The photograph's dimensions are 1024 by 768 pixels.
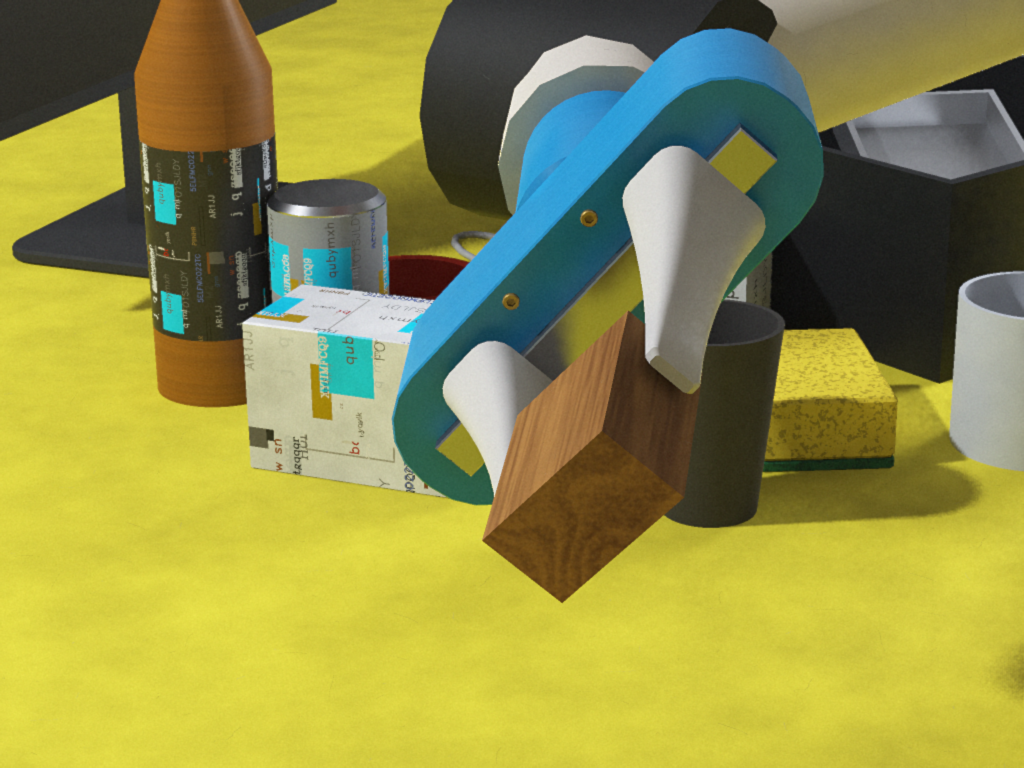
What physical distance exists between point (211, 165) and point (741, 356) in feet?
1.083

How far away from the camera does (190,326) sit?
1.204 m

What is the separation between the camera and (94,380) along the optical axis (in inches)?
49.71

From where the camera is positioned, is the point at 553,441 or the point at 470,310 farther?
the point at 470,310

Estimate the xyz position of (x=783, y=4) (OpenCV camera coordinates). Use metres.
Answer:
(0.100, -0.139, 0.784)

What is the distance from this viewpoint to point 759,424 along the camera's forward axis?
1.045 m

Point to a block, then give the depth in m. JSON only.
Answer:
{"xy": [592, 463], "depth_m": 0.492}

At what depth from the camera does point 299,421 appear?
111.5 cm

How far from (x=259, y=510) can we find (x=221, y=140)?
0.706ft

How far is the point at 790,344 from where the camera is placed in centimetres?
119.1

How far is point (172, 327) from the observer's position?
121.0 cm

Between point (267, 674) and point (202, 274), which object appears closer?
point (267, 674)

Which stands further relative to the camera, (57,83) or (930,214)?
(57,83)

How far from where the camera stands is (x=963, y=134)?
147.0 centimetres

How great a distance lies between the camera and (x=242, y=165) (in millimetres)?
1177

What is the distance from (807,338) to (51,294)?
51.8cm

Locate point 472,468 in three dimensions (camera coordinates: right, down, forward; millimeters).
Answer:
(-12, 25, 633)

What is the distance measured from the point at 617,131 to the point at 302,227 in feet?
1.855
